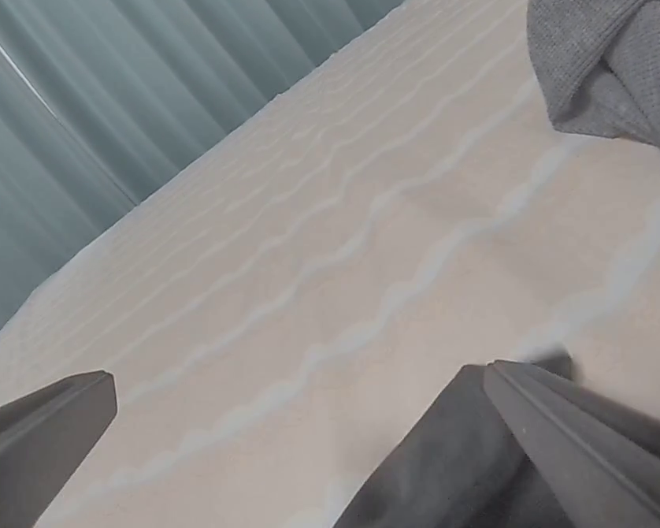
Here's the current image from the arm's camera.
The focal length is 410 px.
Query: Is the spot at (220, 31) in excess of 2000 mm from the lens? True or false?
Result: False
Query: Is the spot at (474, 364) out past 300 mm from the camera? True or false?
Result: False
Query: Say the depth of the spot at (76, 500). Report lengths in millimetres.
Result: 229
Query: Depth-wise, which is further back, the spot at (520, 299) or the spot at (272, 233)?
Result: spot at (272, 233)
